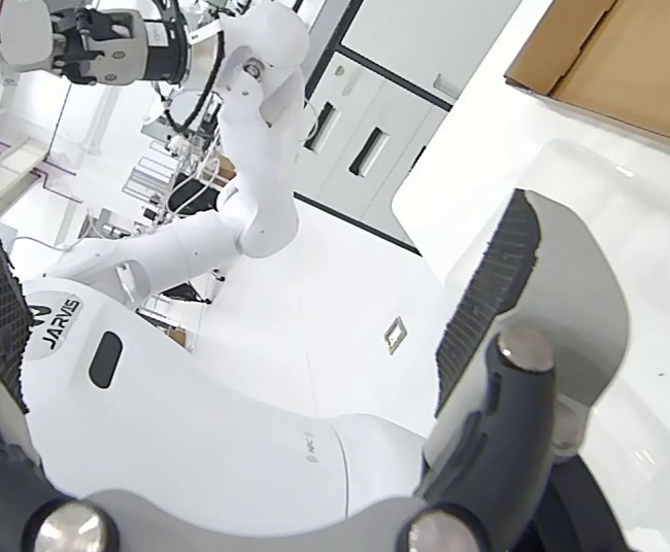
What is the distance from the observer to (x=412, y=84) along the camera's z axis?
3.562ft

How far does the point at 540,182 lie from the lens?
0.656m

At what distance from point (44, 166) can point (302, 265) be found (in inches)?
151.63

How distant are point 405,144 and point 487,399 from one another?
3.671ft

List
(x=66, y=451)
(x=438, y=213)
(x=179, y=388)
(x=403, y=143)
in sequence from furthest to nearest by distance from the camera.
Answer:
(x=403, y=143) > (x=438, y=213) > (x=179, y=388) > (x=66, y=451)

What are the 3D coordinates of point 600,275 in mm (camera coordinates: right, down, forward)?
(44, 0, 89)

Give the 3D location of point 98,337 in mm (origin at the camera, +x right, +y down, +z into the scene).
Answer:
(-219, 58, 437)

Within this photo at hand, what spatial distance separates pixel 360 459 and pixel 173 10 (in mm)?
478

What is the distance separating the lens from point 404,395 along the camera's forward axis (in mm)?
2237

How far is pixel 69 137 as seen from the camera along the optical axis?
212.15 inches

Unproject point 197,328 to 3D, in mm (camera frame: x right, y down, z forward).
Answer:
(-1428, 539, 4916)

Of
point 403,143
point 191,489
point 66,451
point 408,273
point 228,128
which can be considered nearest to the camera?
point 66,451

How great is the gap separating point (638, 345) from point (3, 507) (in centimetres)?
51.3

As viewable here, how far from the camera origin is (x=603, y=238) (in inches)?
21.39

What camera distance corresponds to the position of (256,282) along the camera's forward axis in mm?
4429

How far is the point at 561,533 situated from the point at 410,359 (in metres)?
2.224

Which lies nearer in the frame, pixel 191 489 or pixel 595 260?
pixel 595 260

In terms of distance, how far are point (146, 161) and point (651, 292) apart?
5311mm

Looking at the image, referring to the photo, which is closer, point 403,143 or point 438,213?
point 438,213

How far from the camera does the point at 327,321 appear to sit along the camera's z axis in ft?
10.431

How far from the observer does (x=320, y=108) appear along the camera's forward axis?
3.458 feet

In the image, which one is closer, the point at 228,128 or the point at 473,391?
the point at 473,391

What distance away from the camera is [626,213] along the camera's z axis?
0.528 metres
